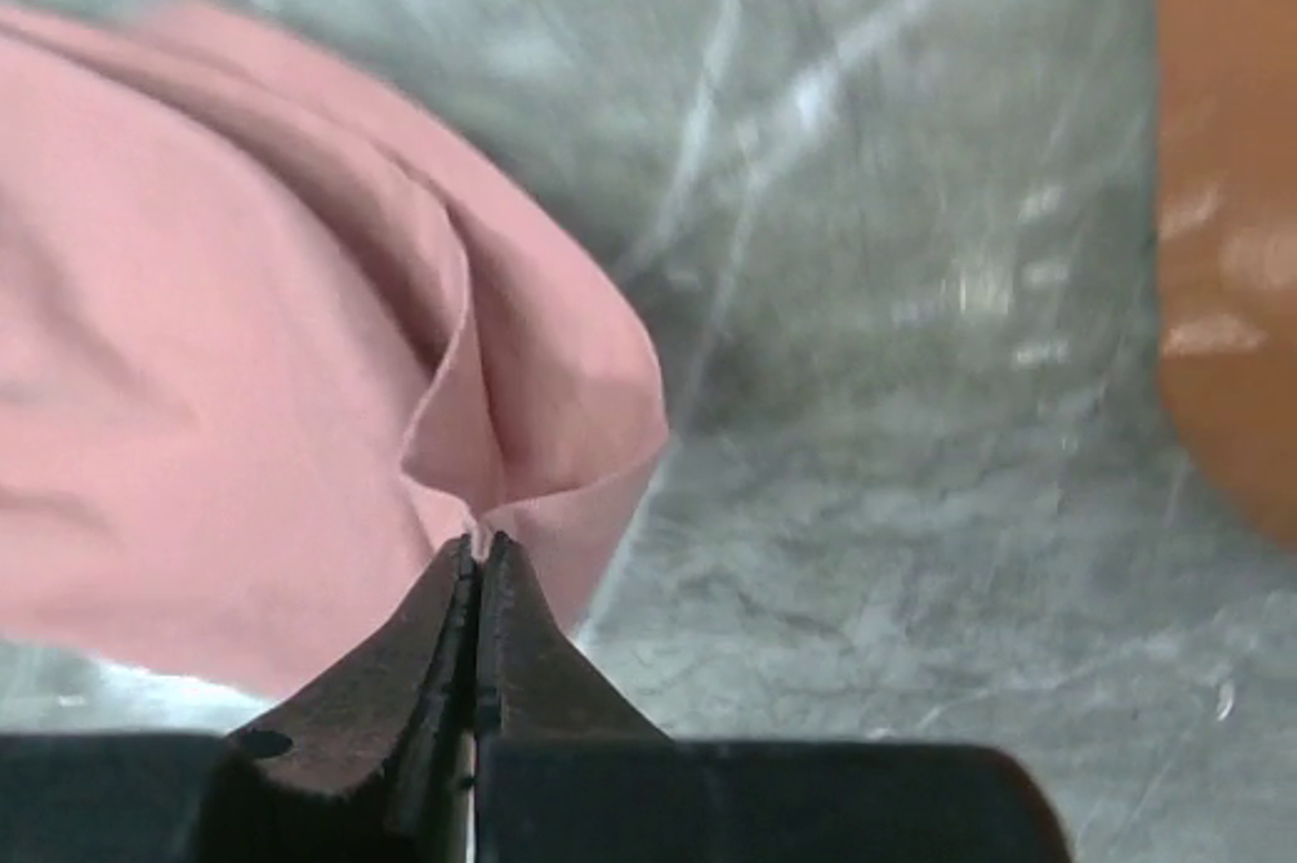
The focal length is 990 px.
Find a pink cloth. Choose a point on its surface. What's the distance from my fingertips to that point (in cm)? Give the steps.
Where the fingertips would meet: pixel (483, 566), depth ≈ 14.9 cm
Pink cloth: pixel (125, 342), depth ≈ 27.4 cm
Ahead = object depth − fingertip depth = 27.4 − 14.9 = 12.5 cm
Right of the fingertips ≈ -10.5 cm
Down from the fingertips ≈ -4.7 cm
Straight-line distance = √(ahead² + right² + down²) = √(12.5² + (-10.5)² + (-4.7)²) = 17.0 cm
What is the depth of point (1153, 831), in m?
0.253
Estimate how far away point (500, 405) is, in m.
0.257
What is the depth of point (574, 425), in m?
0.251
